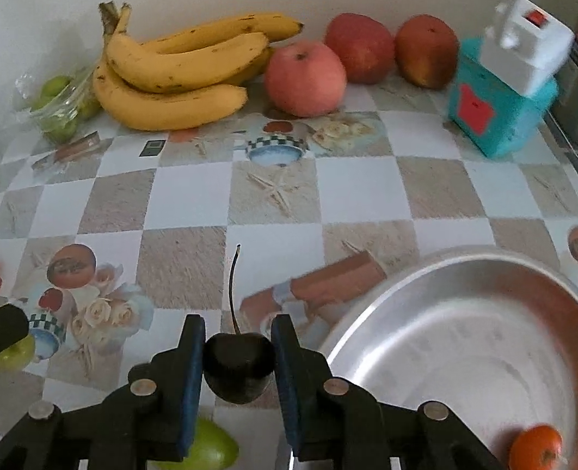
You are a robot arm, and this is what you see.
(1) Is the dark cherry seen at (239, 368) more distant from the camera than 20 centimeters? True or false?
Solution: false
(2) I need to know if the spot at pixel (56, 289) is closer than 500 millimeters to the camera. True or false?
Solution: true
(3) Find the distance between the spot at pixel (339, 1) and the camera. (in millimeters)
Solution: Somewhere near 313 millimeters.
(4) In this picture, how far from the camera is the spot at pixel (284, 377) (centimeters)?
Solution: That's 9.0 centimeters.
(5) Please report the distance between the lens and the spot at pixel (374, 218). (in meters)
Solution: I'd say 0.232 meters.
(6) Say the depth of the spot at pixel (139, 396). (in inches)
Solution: Estimated at 2.7 inches.
